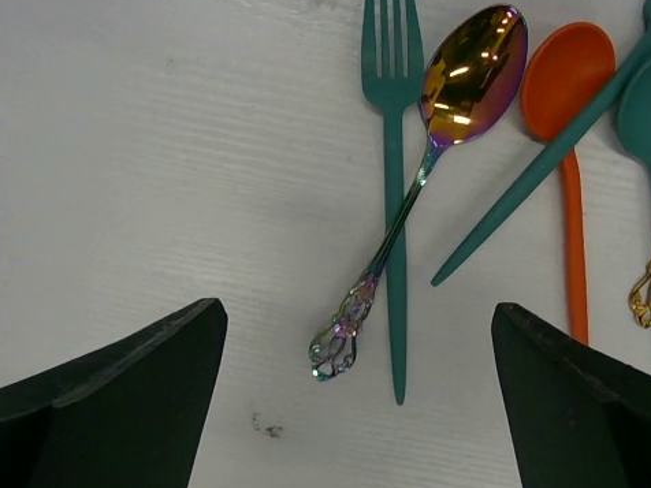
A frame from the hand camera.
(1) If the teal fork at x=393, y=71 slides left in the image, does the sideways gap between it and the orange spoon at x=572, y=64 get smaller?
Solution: No.
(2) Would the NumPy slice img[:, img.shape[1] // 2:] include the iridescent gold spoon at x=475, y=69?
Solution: Yes.
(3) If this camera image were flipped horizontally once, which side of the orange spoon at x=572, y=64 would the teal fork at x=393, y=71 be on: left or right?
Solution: Right.
